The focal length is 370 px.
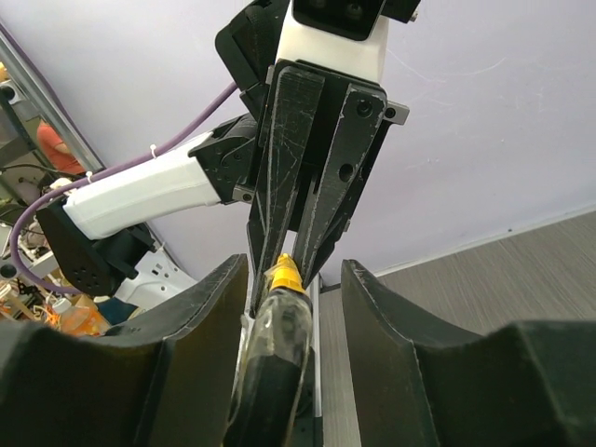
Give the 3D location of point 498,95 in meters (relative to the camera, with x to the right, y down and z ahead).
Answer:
(0.336, -0.215, 0.609)

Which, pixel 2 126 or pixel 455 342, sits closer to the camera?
pixel 455 342

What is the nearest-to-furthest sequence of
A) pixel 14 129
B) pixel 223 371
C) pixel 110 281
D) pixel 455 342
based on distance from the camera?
1. pixel 455 342
2. pixel 223 371
3. pixel 110 281
4. pixel 14 129

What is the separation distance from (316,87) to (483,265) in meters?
0.590

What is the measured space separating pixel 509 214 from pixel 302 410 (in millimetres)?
545

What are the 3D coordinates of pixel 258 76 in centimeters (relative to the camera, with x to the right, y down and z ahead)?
(-3.0, -10.6, 26.3)

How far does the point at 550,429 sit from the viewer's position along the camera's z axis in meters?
0.031

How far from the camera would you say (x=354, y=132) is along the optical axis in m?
0.182

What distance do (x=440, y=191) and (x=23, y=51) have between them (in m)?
0.760

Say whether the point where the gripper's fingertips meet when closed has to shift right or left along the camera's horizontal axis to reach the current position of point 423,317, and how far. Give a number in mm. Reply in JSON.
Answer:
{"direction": "right", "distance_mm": 32}

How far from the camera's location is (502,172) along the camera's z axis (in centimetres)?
68.1

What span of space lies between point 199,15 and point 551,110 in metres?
0.601

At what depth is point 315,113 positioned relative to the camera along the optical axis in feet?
0.590

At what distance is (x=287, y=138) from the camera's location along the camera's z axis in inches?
7.11

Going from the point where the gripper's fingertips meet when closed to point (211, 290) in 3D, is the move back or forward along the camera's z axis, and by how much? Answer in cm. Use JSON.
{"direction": "back", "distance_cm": 4.6}

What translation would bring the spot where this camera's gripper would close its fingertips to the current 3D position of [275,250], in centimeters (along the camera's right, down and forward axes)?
(-0.9, -0.5, 3.2)

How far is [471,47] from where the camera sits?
0.574 meters

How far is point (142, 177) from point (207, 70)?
327 millimetres

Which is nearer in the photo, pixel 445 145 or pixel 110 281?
pixel 110 281

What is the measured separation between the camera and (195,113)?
0.629 m

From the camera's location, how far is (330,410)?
1.784ft

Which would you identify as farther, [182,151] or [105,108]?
[105,108]

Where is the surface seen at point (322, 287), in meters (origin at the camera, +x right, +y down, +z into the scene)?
(0.052, 0.143, 0.812)

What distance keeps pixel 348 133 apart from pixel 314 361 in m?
0.528

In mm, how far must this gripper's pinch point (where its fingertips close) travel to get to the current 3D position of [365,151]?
75

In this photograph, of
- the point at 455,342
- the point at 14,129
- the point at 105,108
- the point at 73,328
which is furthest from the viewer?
the point at 73,328

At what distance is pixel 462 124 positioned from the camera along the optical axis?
0.637 metres
